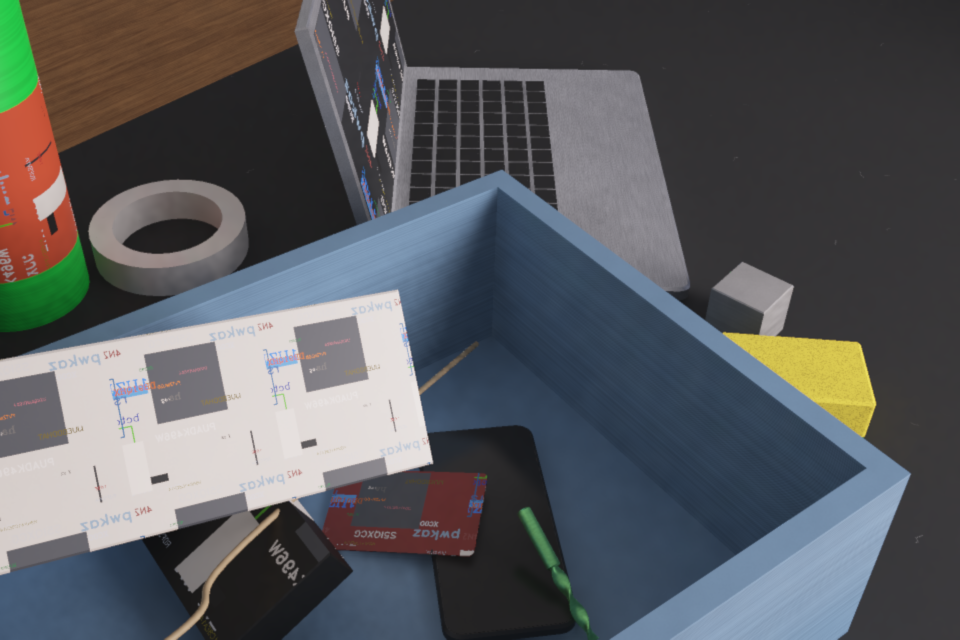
**Question:** What's the distance from my viewpoint to the box at 255,575, in meters? Digits only.
**Answer:** 0.544

**Question:** Is it the spot at pixel 754,154 or the cube at 749,302 that's farther from the camera?
**Answer:** spot at pixel 754,154

**Question:** How far is the box at 255,575 located from the cube at 749,302, in meters? Digits only.
**Answer:** 0.357

**Question:** depth of the laptop at 488,130
Measure in meters. Digits only.
**Answer:** 0.924

**Question:** what depth is the spot at pixel 819,438 at
Measure in meters. Digits only.
**Answer:** 0.521

